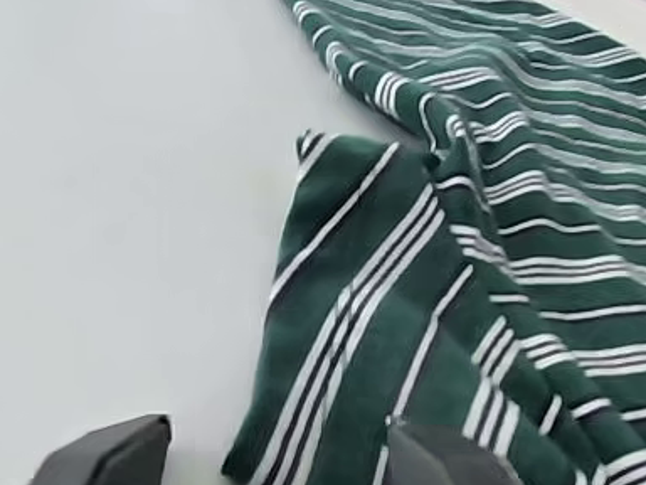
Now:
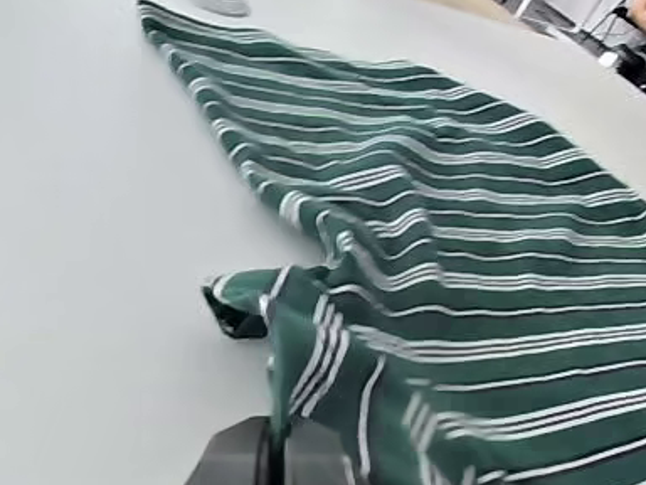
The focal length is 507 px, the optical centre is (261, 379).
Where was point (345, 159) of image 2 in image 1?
[436, 60]
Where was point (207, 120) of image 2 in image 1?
[287, 2]
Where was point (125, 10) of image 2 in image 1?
out of view
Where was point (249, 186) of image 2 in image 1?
[335, 69]
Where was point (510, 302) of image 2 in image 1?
[616, 231]
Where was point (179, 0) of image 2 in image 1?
out of view
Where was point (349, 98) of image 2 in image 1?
[435, 10]
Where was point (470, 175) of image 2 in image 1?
[566, 102]
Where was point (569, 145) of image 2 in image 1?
out of view
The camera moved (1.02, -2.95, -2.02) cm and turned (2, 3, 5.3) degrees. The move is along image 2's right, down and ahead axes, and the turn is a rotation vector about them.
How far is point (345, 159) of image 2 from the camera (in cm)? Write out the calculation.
Match in image 1: (436, 60)
Lens distortion: small
Without the rotation = (436, 60) rotated by (-2, -3, -5.3) degrees = (375, 76)
Parallax in y = 76 - 159 = -83 px
Pixels from centre = 76 - 379 = -303 px
Depth = (focal length * move down - pixels from centre * move ahead) / parallax = (507 * (-2.95) - (-303) * (-2.02)) / (-83) = (-1495.65 - 612.06) / (-83) = -2107.71 / (-83) = 25.4 cm
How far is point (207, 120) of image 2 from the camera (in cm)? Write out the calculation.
Match in image 1: (287, 2)
Lens distortion: small
Without the rotation = (287, 2) rotated by (-2, -3, -5.3) degrees = (227, 29)
Parallax in y = 29 - 120 = -91 px
Pixels from centre = 29 - 379 = -350 px
Depth = (focal length * move down - pixels from centre * move ahead) / parallax = (507 * (-2.95) - (-350) * (-2.02)) / (-91) = (-1495.65 - 707) / (-91) = -2202.65 / (-91) = 24.2 cm
